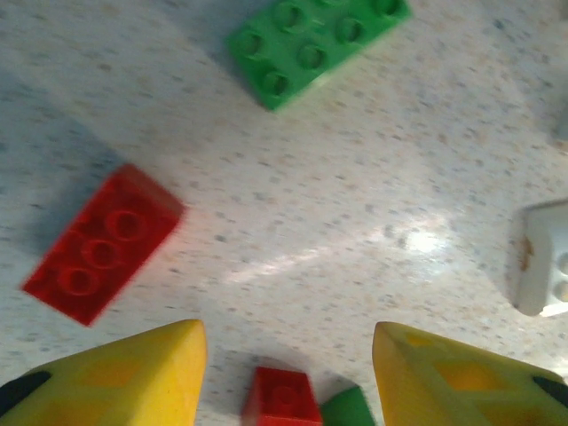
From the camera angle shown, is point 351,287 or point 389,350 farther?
point 351,287

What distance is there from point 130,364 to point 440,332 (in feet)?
0.604

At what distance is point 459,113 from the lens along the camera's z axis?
15.9 centimetres

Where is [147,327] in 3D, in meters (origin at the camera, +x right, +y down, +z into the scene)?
(-0.069, 0.059, 0.175)

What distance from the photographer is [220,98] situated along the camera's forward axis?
0.472ft

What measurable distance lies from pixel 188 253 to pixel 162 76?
0.079 meters

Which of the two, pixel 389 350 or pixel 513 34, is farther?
pixel 513 34

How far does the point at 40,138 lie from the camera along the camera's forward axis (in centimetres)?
14.0

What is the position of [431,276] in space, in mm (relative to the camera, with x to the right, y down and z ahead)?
(80, 35, 187)

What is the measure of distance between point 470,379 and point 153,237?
11.5 centimetres

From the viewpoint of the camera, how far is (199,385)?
0.088m

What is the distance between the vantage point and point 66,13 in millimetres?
127

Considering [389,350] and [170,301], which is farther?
[170,301]

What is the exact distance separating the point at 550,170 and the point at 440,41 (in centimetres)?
9.1

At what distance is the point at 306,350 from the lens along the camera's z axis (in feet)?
0.630

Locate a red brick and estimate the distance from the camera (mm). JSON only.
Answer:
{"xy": [102, 242], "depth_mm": 136}

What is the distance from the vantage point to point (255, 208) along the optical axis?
161mm

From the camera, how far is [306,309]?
0.183 meters
